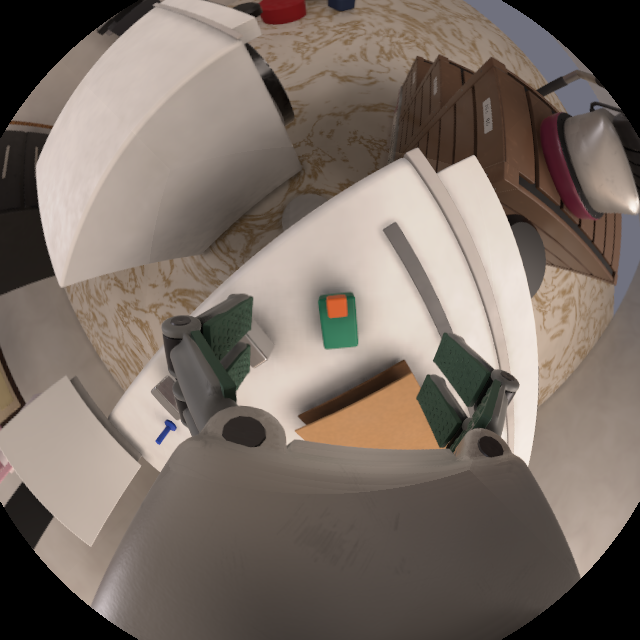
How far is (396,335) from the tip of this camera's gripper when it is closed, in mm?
106

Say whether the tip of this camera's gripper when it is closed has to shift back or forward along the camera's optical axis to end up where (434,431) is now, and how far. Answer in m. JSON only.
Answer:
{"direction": "back", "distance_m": 0.025}

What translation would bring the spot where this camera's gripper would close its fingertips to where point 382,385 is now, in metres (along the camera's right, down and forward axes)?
(0.052, 0.050, 0.096)

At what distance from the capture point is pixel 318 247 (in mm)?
189

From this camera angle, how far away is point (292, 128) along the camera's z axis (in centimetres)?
81.4

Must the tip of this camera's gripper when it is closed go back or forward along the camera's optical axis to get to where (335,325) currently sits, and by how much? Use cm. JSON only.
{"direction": "forward", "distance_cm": 6.5}

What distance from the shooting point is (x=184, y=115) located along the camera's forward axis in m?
0.23

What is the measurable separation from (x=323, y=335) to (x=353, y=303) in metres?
0.04

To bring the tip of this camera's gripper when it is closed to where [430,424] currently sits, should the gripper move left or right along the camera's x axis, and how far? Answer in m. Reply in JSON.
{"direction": "right", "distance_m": 0.050}

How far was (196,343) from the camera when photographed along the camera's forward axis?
63 mm

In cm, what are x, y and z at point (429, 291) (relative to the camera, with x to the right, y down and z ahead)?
(10.4, -2.7, 19.2)

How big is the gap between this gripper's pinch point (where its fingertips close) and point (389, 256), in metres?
0.11

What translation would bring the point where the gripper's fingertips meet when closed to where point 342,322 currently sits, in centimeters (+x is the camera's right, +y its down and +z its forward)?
(0.5, -1.8, 6.3)

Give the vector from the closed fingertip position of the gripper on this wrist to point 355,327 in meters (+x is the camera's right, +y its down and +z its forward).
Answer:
(0.017, -0.014, 0.065)

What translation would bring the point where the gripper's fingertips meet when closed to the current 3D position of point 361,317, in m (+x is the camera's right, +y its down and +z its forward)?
(0.025, -0.022, 0.082)

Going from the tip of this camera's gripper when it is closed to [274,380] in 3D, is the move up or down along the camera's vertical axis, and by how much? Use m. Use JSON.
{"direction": "down", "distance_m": 0.048}

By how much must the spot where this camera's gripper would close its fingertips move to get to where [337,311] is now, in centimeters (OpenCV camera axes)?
(-0.1, -2.7, 4.9)

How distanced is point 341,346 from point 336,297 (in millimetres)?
48

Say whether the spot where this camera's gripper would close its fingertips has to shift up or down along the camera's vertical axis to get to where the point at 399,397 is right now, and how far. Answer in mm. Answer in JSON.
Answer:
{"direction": "down", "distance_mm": 56}

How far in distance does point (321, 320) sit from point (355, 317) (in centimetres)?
2.9
